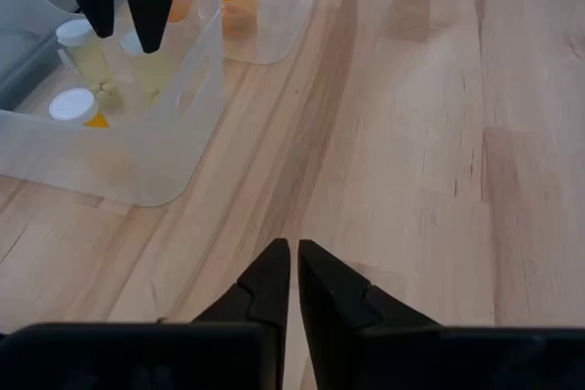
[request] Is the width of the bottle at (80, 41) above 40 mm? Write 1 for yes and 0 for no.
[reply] 0
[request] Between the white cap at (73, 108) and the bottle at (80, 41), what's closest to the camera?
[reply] the white cap
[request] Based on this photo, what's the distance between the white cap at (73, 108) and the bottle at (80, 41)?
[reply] 80 mm
